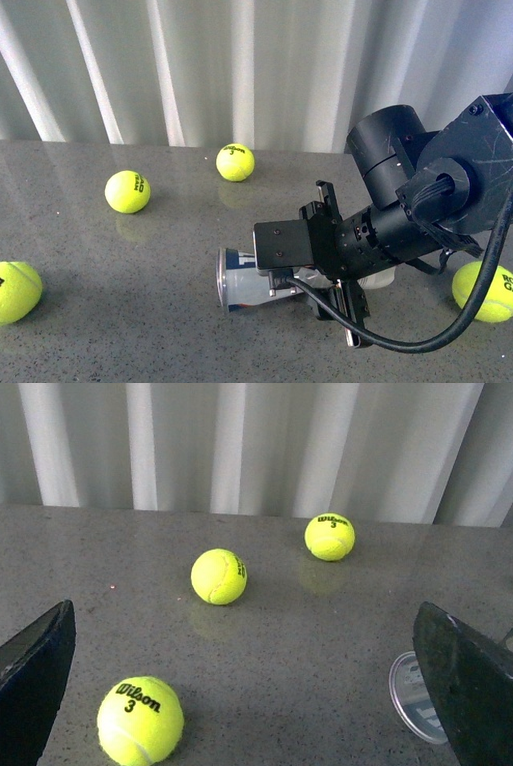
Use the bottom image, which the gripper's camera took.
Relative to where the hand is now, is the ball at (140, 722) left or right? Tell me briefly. With the gripper as reference, the ball at (140, 722) sits to the left.
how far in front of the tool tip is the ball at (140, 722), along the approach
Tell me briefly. The axial distance from the jaws to the ball at (140, 722) is 0.118 m.
